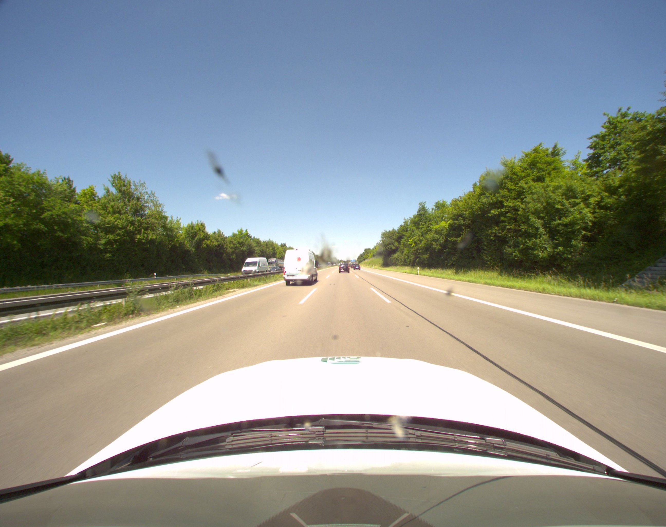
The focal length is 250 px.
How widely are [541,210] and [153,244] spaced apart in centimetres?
4861

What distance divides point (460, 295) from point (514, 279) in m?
9.46

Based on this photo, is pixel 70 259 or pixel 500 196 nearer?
pixel 500 196

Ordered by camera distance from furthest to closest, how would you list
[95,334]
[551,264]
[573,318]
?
[551,264] > [573,318] > [95,334]

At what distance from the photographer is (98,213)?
31.1 m

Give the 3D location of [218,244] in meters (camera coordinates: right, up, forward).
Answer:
(-27.55, 3.92, 57.52)

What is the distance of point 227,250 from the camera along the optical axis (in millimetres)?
65585

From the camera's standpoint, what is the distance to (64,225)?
2472 centimetres

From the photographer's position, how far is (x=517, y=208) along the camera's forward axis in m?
20.0

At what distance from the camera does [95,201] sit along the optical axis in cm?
3539

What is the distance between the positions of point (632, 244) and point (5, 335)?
23.3 m

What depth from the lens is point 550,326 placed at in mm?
5800

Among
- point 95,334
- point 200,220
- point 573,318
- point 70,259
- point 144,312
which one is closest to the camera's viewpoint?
point 95,334

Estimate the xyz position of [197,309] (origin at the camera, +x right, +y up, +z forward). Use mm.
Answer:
(-4905, -1641, 8708)

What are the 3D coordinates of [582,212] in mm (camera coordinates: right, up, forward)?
(13821, 2768, 14039)

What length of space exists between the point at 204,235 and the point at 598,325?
5798 centimetres

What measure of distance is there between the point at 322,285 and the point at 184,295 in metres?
8.81

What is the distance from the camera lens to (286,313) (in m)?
7.76

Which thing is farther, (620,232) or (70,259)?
(70,259)

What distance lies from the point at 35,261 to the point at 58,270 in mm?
1901

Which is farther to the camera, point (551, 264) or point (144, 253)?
point (144, 253)

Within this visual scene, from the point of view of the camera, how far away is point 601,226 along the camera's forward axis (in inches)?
609

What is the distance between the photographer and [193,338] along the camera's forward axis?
5.15m
